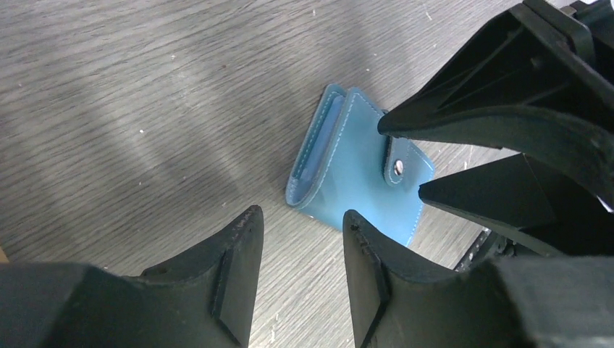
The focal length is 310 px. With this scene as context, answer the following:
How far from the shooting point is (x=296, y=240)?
0.183m

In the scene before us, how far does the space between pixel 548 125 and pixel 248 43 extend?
0.398 feet

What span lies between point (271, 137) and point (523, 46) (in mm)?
115

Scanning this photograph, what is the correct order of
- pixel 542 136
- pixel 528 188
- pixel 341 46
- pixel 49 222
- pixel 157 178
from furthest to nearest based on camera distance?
pixel 341 46
pixel 528 188
pixel 157 178
pixel 49 222
pixel 542 136

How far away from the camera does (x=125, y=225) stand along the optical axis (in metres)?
0.125

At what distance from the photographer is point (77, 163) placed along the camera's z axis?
11.2cm

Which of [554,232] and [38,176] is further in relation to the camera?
[554,232]

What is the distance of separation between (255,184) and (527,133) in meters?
0.115

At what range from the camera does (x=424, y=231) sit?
27.2 centimetres

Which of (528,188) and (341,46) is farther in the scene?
(341,46)

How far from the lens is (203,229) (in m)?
0.146

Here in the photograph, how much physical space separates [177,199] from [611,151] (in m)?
0.143

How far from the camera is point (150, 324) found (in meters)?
0.049

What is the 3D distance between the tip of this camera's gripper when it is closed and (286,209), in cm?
2.7

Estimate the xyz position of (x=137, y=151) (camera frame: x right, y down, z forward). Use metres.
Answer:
(-0.068, -0.010, 0.124)

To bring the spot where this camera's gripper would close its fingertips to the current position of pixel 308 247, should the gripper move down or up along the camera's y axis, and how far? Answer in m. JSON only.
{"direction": "down", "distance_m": 0.025}

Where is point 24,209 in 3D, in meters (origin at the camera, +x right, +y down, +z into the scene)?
(-0.096, 0.011, 0.105)

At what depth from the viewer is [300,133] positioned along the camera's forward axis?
172 mm

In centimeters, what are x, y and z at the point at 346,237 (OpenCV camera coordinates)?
(1.6, 2.5, 12.9)

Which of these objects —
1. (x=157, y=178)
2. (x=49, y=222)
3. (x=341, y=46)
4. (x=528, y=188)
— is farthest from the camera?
(x=341, y=46)

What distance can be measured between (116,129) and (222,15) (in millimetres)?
66

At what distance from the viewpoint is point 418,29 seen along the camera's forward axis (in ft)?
0.729

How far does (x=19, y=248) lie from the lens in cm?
10.6

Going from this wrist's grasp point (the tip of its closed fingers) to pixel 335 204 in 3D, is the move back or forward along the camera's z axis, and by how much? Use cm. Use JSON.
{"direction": "forward", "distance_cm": 2.1}

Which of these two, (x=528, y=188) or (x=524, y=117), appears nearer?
(x=524, y=117)

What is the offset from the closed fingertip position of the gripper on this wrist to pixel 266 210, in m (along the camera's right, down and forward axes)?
(-0.019, 0.001, 0.018)

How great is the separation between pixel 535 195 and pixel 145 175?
0.181 meters
